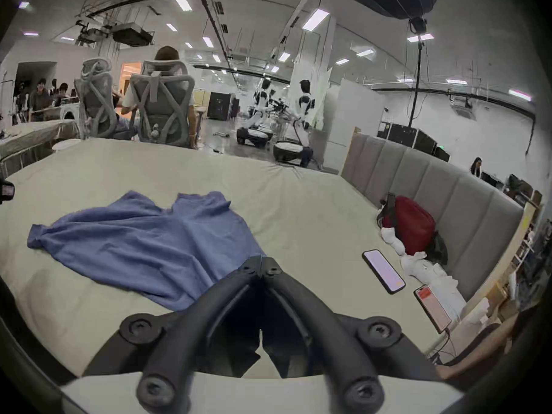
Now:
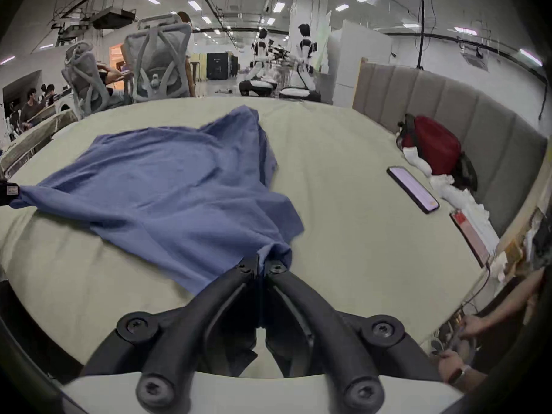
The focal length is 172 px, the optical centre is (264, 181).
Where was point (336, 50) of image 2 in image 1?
[332, 108]
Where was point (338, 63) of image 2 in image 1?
[332, 121]
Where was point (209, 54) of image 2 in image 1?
[213, 93]
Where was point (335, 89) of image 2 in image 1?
[327, 147]
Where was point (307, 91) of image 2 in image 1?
[301, 147]
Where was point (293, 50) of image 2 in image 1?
[292, 105]
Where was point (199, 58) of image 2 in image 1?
[204, 95]
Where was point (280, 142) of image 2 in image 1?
[272, 226]
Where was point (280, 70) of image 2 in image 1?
[278, 121]
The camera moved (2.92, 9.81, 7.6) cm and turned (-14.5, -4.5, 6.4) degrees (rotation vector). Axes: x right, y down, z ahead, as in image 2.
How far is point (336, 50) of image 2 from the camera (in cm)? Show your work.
Same point in image 1: (332, 108)
Lens distortion: too large to triangulate
Depth: about 230.2 cm
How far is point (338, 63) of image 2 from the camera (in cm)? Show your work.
Same point in image 1: (332, 121)
Lens distortion: too large to triangulate
Depth: about 231.1 cm
